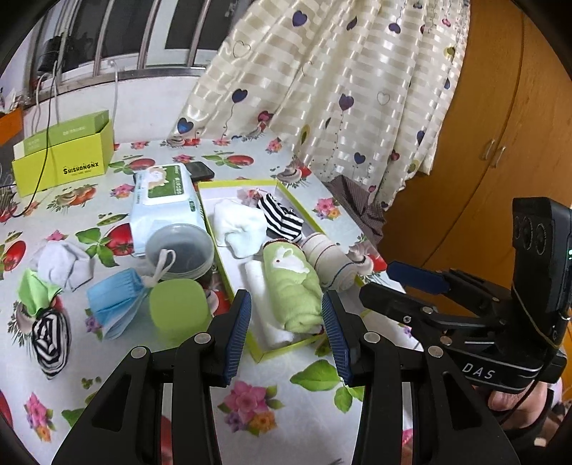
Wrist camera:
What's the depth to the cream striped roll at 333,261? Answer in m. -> 0.250 m
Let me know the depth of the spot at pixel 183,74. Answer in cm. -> 41.5 cm
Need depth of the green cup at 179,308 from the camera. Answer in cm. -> 14.9 cm
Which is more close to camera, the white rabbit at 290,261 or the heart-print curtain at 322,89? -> the white rabbit
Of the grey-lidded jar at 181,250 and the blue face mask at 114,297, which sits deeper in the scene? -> the grey-lidded jar
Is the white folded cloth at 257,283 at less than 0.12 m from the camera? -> no
